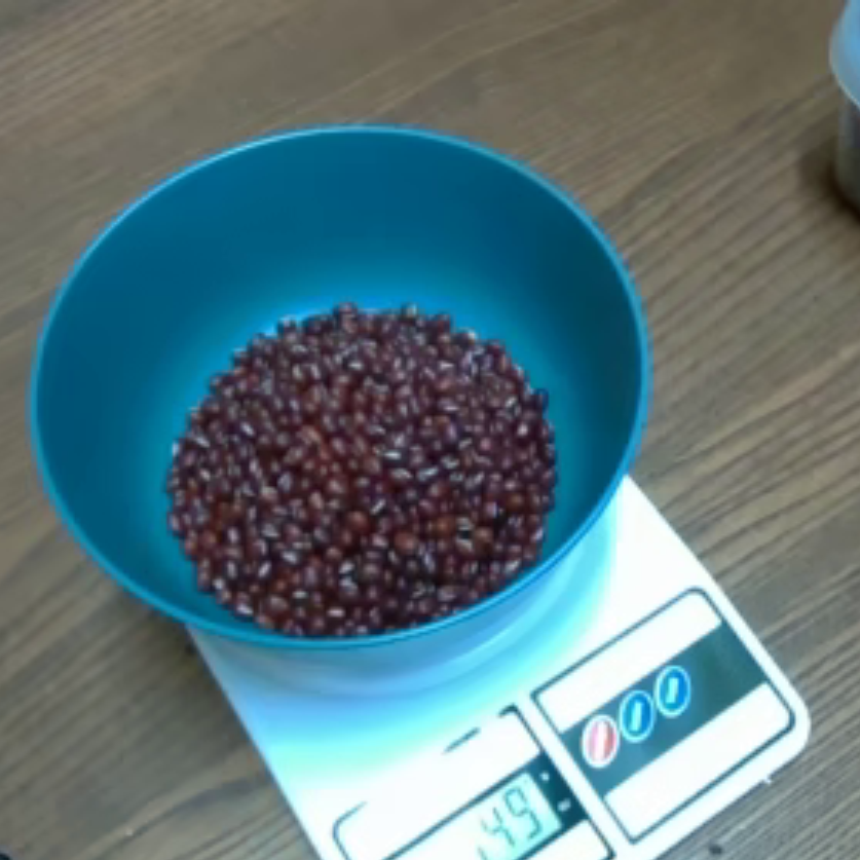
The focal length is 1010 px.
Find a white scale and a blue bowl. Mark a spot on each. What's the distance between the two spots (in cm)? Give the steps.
White scale: at (494, 775), depth ≈ 30.8 cm
Blue bowl: at (383, 217), depth ≈ 32.6 cm
Gap across the image ≈ 18.1 cm
Depth gap = 32.6 - 30.8 = 1.8 cm
Straight-line distance = √(gap across the image² + depth gap²) = √(18.1² + 1.8²) = 18.2 cm
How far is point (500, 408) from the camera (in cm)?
32.0
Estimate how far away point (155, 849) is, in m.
0.317
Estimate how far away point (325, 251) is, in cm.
33.3
